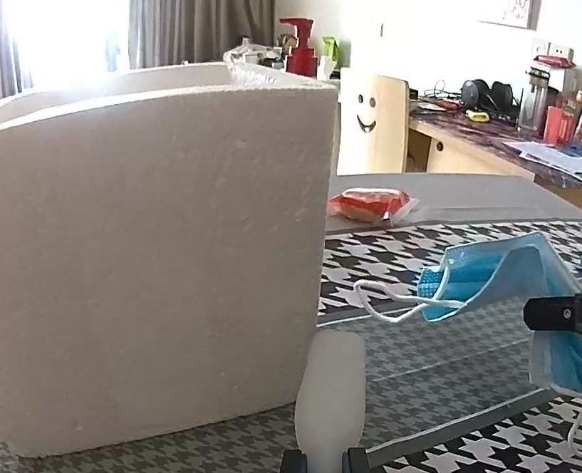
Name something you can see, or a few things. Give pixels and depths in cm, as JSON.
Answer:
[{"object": "white foam box", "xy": [120, 266], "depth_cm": 15.5}, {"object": "cluttered desk", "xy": [533, 153], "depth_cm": 90.4}, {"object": "mask", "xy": [503, 280], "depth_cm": 22.1}]

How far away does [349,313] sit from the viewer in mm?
301

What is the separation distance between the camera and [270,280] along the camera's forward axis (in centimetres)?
18.1

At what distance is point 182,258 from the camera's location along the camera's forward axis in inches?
6.40

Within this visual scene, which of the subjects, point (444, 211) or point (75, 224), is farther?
point (444, 211)

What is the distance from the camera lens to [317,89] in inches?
5.99

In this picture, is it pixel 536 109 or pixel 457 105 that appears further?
pixel 457 105

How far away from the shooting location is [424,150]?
1.171 metres

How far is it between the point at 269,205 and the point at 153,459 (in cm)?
13.4

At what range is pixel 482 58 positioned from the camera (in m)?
1.520

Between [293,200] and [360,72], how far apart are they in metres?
1.202

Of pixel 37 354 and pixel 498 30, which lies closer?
pixel 37 354

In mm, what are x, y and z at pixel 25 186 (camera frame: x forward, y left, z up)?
(129, 89, 22)

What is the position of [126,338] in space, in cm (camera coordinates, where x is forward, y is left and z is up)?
(16.9, 6.8, -3.9)

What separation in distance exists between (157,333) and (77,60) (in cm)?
383.7

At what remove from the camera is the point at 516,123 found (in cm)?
124.0

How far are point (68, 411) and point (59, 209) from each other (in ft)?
0.321

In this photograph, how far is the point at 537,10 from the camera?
4.028ft
